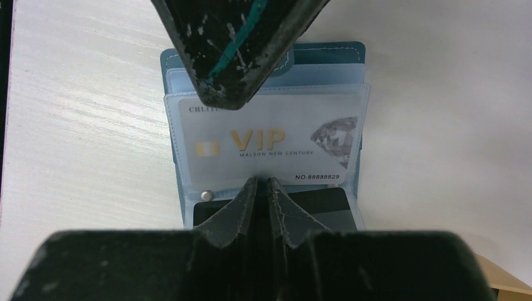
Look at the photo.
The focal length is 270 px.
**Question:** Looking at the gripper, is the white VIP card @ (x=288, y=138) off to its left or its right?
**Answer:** Right.

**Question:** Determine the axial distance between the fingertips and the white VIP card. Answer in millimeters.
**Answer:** 9 mm.

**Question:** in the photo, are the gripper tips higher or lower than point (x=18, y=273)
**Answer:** Higher.

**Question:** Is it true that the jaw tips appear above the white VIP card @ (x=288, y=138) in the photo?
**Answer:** No.

